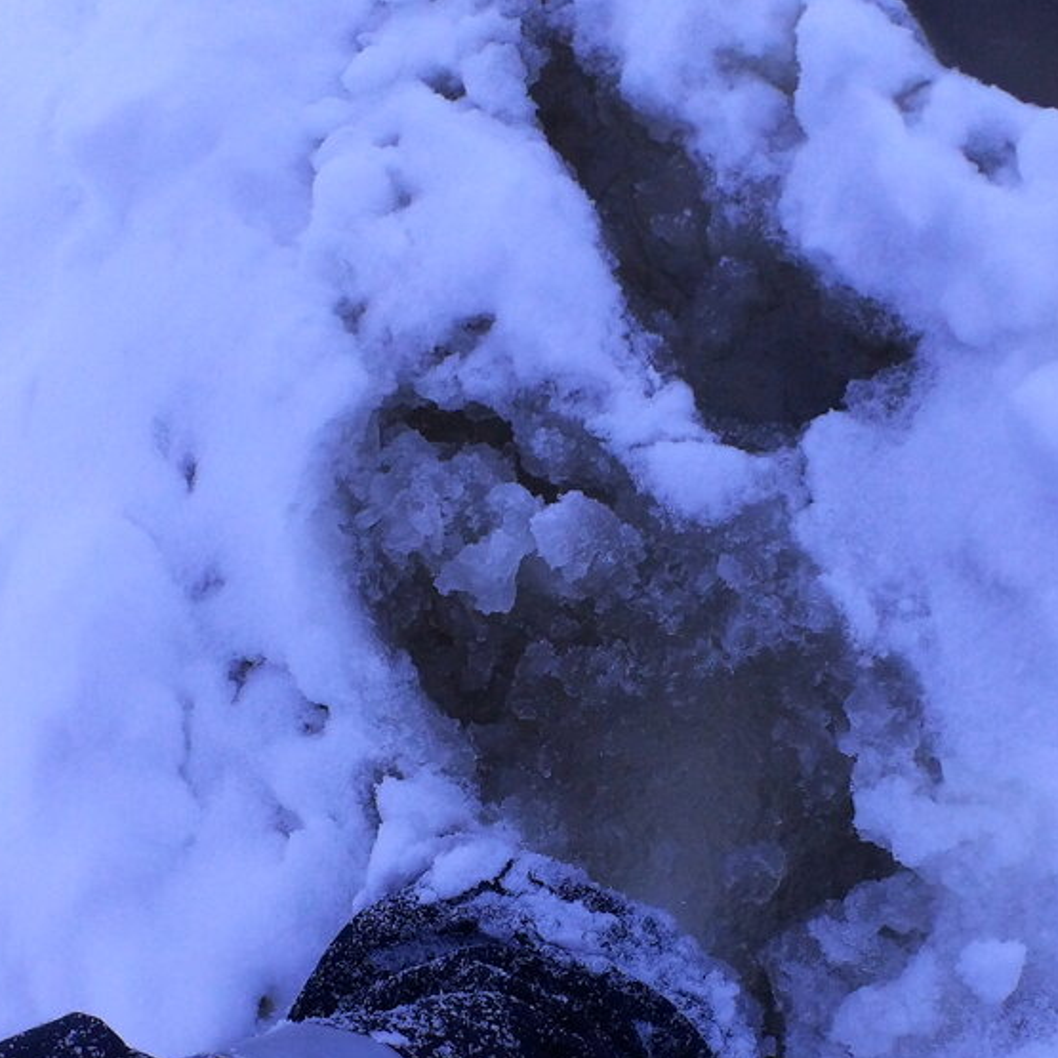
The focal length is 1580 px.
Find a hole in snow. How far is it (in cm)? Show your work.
Pixel: (616, 666)
Endpoints: (378, 414), (835, 895)
Size in the image = √((835 − 378)² + (895 − 414)²) = 663 px
Physical size ≈ 30.9 cm
Depth = focal length × physical size ÷ size in the image = 1580 × 30.9 ÷ 663 = 73.6 cm
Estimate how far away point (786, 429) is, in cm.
74.2
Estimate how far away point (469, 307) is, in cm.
75.1
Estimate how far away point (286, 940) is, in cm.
72.6
